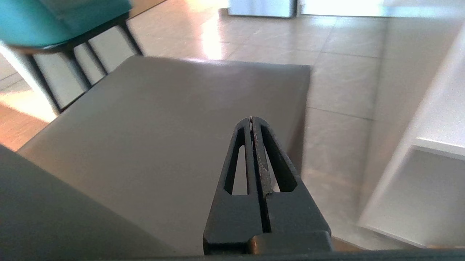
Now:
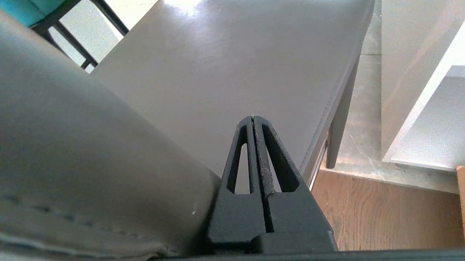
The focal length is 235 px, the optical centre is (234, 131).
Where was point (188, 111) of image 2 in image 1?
[161, 140]
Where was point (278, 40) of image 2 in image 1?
[254, 94]
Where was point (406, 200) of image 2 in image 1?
out of view
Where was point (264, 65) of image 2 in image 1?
[236, 112]
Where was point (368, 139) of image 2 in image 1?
[350, 200]
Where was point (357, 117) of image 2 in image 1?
[343, 176]
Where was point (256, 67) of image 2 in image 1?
[229, 113]
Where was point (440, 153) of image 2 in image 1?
[414, 227]
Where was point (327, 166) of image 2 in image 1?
hidden
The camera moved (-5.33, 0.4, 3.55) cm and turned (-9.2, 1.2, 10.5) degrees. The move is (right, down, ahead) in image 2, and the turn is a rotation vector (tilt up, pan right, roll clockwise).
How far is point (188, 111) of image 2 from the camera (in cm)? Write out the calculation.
Same point in image 1: (161, 140)
Lens distortion: small
Corrected for the turn = (161, 140) rotated by (9.2, -1.2, -10.5) degrees = (155, 116)
Disparity in x = 155 − 188 = -33 px
Pixels from centre = 155 − 234 = -79 px
Depth = (focal length × move right − pixels from centre × move ahead) / disparity = (235 × (-5.33) − (-79) × 3.55) / (-33) = (-1252.55 − (-280.45)) / (-33) = -972.1 / (-33) = 29.5 cm
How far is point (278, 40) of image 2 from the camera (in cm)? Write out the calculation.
Same point in image 1: (254, 94)
Lens distortion: small
Corrected for the turn = (254, 94) rotated by (9.2, -1.2, -10.5) degrees = (239, 52)
Disparity in x = 239 − 278 = -39 px
Pixels from centre = 239 − 234 = 5 px
Depth = (focal length × move right − pixels from centre × move ahead) / disparity = (235 × (-5.33) − 5 × 3.55) / (-39) = (-1252.55 − 17.75) / (-39) = -1270.3 / (-39) = 32.6 cm
